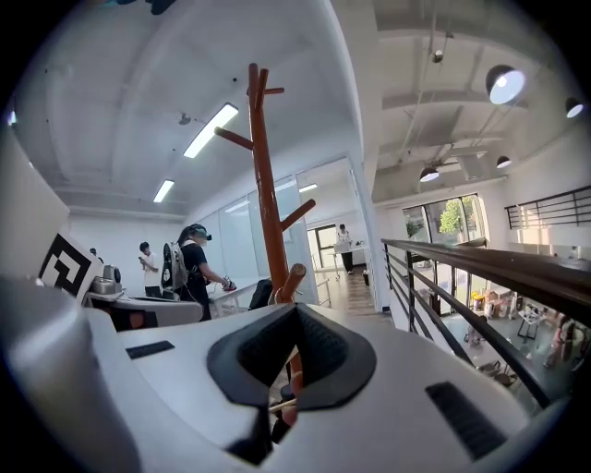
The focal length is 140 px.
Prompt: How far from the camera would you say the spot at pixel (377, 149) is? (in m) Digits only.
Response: 1.50

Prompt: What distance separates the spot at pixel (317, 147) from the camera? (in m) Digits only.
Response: 2.14

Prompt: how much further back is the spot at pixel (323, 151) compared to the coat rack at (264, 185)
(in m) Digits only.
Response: 1.86

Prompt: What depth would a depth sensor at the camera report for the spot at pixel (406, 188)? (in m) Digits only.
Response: 3.79

